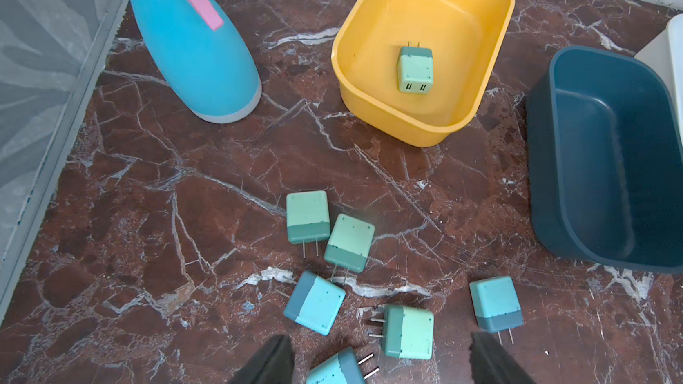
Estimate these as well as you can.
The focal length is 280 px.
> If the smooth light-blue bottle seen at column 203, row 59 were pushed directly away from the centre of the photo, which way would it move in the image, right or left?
left
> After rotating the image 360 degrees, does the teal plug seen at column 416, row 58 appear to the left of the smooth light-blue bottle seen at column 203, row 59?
no
